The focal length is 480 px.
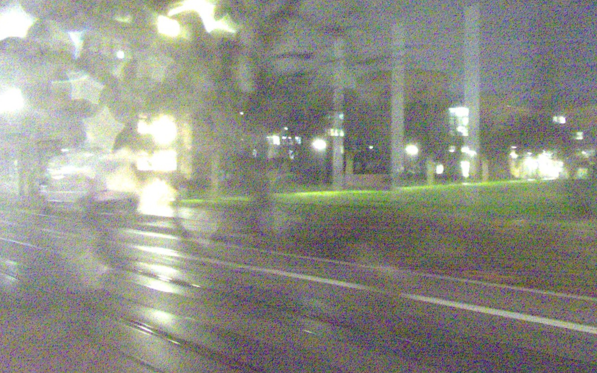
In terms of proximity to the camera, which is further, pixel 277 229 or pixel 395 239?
pixel 277 229

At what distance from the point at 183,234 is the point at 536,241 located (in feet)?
30.4

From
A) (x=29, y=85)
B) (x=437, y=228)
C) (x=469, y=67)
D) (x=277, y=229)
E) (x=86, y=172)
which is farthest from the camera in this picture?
(x=29, y=85)

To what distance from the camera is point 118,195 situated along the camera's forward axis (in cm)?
1818

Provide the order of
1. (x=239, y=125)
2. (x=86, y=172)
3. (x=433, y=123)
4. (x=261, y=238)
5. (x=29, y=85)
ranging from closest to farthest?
(x=261, y=238) → (x=86, y=172) → (x=239, y=125) → (x=433, y=123) → (x=29, y=85)

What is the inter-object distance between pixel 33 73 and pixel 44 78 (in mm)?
3269

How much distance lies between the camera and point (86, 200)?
58.0 ft

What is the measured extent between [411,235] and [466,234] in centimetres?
101

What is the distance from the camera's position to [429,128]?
4109 cm

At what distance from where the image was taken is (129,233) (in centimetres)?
1401

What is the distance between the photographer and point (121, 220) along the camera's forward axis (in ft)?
54.4

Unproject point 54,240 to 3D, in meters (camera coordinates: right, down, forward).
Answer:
(-5.94, 1.27, 11.83)

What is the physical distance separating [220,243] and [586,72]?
75.7 ft

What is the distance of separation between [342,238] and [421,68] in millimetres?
7319

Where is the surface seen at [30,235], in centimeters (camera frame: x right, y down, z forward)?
(-725, 128, 1312)

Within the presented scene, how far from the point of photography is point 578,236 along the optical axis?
25.0 ft

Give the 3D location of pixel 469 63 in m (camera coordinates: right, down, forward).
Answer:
(6.86, -4.77, 18.91)

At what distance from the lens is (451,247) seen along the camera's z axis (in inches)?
336

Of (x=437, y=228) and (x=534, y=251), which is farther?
(x=437, y=228)

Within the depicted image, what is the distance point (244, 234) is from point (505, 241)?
6605 millimetres

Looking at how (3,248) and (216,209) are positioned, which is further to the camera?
(216,209)

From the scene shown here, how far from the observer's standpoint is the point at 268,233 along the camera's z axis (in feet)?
40.8

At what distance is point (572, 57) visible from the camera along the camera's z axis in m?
26.8
